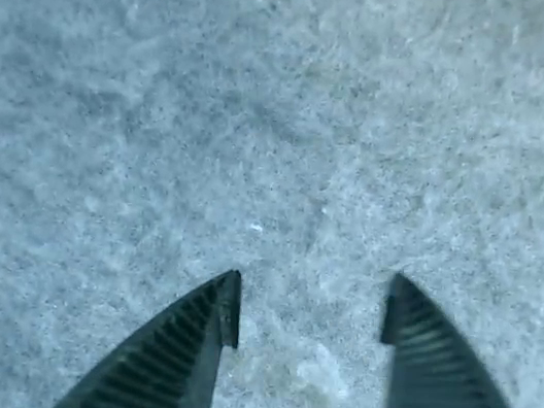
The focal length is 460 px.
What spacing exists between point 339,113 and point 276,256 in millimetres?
62

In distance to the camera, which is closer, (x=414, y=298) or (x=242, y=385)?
(x=414, y=298)

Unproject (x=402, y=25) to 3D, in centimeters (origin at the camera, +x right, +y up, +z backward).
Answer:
(5.3, 7.2, -18.7)

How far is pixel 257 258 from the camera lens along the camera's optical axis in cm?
18.3

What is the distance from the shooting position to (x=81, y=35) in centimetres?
17.4

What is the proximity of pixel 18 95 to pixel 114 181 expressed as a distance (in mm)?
47

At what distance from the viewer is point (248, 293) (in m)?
0.18

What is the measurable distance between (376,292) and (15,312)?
5.43 inches

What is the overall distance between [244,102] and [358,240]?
71 mm

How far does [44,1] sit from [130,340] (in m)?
0.14

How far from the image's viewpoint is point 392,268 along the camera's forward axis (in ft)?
0.62

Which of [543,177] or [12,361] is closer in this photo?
[12,361]

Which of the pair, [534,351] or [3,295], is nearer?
[3,295]

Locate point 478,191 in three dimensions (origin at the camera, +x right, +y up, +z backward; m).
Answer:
(0.086, 0.005, -0.192)

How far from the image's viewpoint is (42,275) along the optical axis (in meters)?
0.17

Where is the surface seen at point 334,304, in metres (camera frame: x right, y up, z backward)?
(0.025, -0.040, -0.187)

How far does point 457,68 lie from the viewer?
0.19 m

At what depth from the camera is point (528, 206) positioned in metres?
0.20

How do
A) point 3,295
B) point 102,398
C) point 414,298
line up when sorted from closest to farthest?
point 102,398
point 414,298
point 3,295

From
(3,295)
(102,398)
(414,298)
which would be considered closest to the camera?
(102,398)

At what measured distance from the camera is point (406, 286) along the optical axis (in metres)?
0.11

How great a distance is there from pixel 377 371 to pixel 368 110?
10.6 cm

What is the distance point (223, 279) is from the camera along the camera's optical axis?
0.12 meters
